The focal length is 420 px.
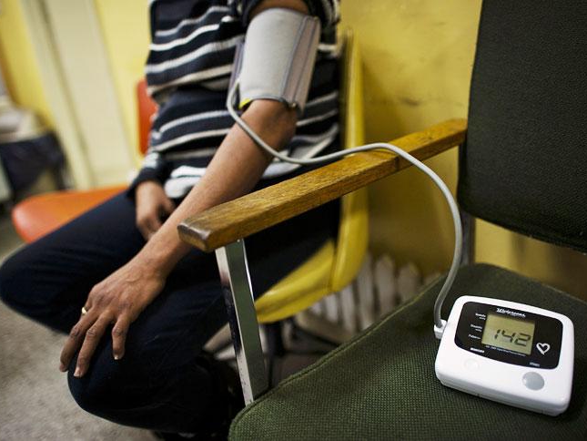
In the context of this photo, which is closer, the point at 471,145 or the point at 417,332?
the point at 417,332

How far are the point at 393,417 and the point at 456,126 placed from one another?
0.48 metres

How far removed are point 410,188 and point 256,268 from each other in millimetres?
488

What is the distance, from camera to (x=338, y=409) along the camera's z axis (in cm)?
46

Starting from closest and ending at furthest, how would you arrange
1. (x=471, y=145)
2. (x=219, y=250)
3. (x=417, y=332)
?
(x=219, y=250), (x=417, y=332), (x=471, y=145)

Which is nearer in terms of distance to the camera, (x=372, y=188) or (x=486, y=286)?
(x=486, y=286)

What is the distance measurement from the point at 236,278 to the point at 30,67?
3229mm

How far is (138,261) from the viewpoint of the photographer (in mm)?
628

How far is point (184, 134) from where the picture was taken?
2.65 feet

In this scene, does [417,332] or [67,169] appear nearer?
[417,332]

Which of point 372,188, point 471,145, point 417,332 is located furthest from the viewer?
point 372,188

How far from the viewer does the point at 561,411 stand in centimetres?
43

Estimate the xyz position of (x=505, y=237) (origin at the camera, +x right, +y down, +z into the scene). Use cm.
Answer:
(45, 4, 90)

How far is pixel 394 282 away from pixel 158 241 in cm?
65

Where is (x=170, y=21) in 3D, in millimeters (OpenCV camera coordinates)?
(-250, -405, 858)

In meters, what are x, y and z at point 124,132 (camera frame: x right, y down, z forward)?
(-0.82, -0.43, 2.05)

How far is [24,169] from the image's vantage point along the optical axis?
2.76m

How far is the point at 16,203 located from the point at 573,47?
3.29 metres

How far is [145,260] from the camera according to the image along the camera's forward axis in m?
0.62

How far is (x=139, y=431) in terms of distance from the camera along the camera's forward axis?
105 cm

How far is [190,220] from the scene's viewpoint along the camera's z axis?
17.8 inches

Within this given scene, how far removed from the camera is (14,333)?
152cm

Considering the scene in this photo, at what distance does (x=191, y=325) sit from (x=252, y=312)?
0.18 metres
